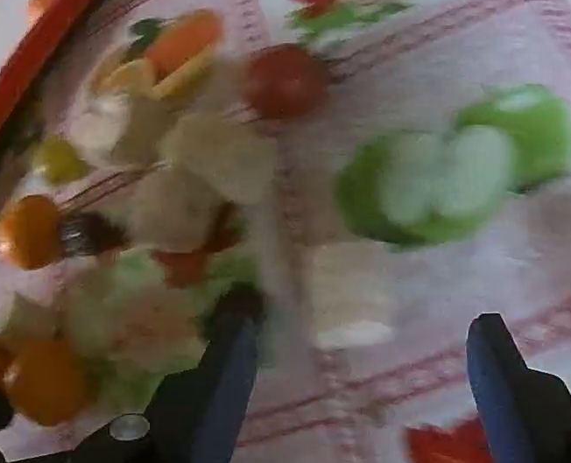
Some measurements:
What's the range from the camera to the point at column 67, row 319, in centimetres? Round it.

22

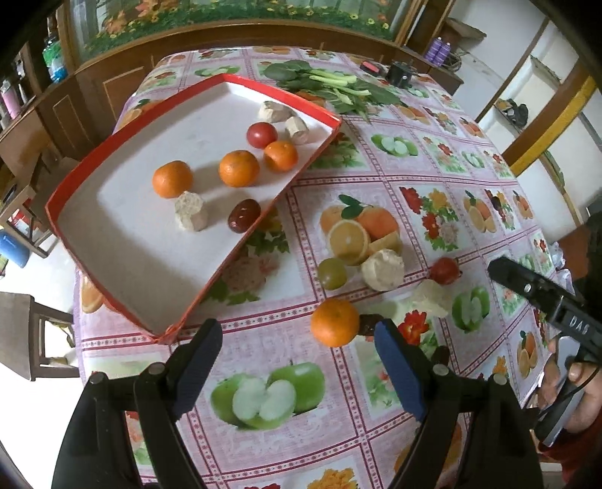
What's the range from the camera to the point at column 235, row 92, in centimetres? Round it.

27

